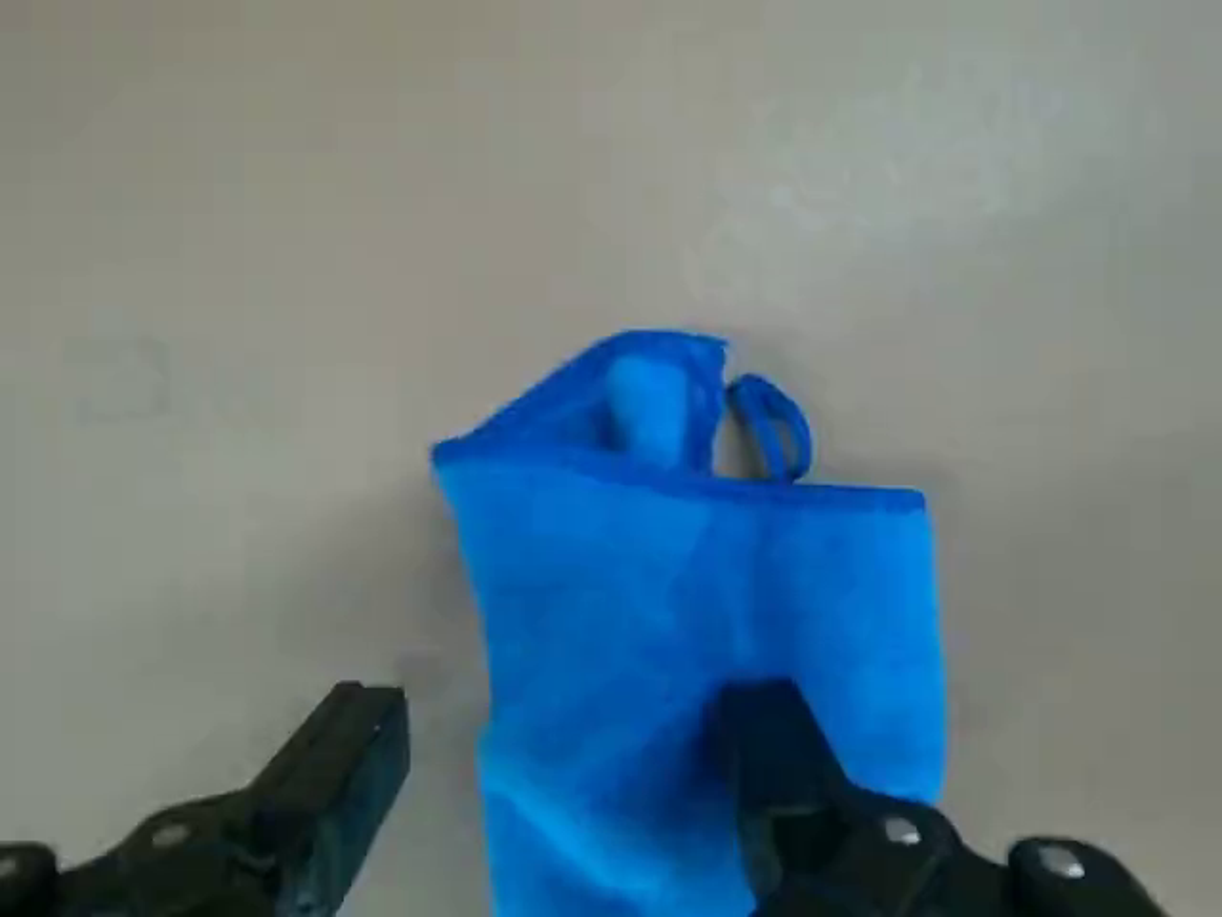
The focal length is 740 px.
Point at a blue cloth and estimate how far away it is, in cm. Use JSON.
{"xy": [697, 612], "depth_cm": 14.3}
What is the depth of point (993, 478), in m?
0.18
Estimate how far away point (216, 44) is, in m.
0.19
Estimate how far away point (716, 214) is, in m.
0.18
